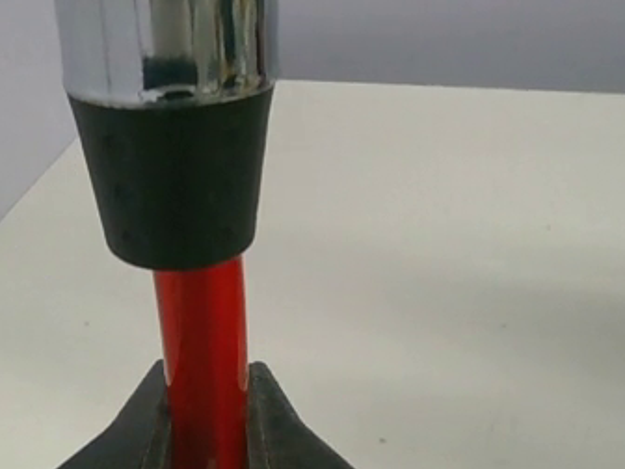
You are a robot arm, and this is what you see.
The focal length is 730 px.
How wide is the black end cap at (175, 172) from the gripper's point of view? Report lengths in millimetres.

20 millimetres

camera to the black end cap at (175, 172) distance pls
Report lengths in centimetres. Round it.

8 centimetres

